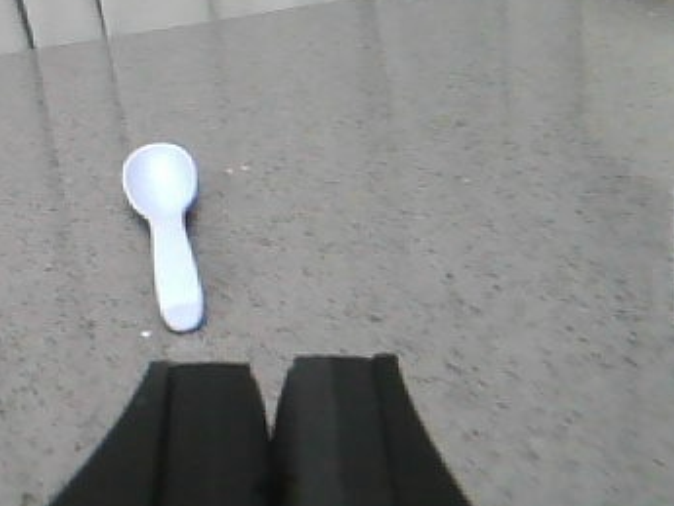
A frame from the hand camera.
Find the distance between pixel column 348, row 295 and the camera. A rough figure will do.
Roughly 378mm from the viewpoint.
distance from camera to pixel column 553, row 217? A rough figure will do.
Looks like 420mm.
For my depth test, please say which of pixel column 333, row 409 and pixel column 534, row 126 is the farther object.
That's pixel column 534, row 126.
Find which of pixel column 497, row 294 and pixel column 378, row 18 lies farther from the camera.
Pixel column 378, row 18.
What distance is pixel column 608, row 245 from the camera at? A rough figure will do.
The depth is 395mm.
